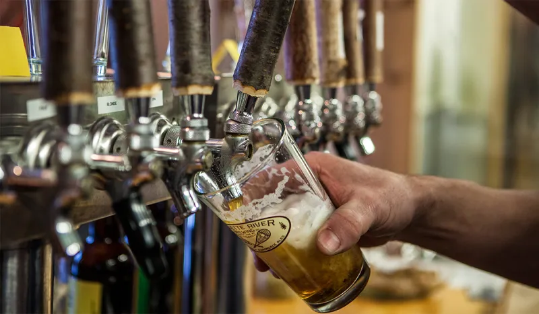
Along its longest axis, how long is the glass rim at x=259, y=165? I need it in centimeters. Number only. 8.7
